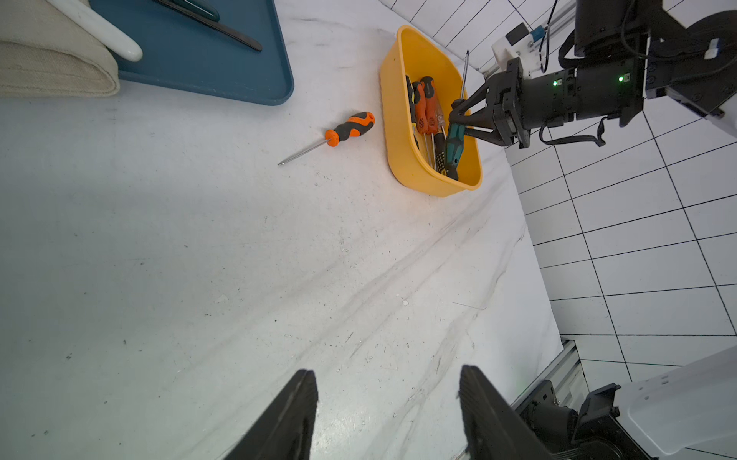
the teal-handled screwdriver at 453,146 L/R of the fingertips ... right
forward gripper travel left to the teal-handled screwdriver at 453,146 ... 33 cm
